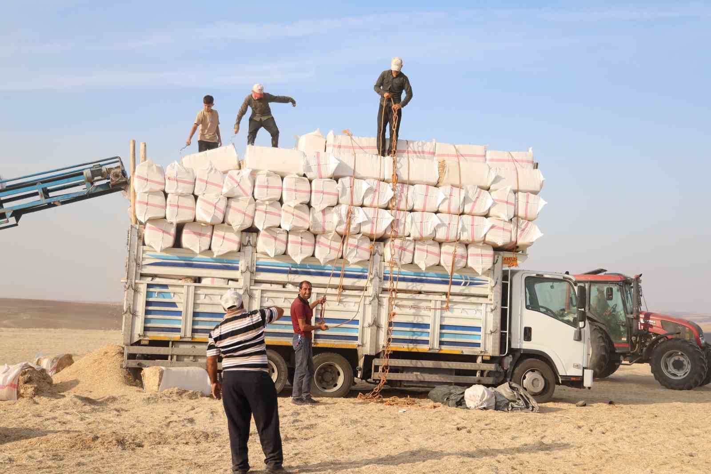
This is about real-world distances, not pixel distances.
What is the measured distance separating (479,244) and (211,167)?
465cm

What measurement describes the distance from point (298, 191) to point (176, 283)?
7.93 ft

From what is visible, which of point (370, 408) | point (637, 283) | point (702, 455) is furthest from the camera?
point (637, 283)

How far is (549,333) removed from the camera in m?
13.1

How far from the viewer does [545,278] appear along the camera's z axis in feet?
43.6

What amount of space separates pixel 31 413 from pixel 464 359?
6.92 m

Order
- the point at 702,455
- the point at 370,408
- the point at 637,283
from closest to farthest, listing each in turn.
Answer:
the point at 702,455
the point at 370,408
the point at 637,283

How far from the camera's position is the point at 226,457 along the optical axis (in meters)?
7.96

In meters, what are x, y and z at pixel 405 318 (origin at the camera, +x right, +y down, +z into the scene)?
(0.84, 1.36, 12.50)

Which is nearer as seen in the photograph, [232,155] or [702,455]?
[702,455]

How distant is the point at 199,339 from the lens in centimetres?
1181

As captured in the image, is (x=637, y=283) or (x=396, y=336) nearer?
(x=396, y=336)

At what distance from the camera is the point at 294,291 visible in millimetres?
12148

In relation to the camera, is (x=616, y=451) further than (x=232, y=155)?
No

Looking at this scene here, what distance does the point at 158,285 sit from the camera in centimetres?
1174

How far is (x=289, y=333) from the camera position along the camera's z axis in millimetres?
12164

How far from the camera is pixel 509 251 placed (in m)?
13.1

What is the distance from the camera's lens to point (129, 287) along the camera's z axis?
1159 centimetres

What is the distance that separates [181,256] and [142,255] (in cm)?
60

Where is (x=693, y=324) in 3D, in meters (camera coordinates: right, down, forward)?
(8.87, 2.31, 19.66)

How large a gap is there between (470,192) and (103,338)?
72.1 ft

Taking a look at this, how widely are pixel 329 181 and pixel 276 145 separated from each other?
206cm

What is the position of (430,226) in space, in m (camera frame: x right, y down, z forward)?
(1.25, -0.18, 12.46)
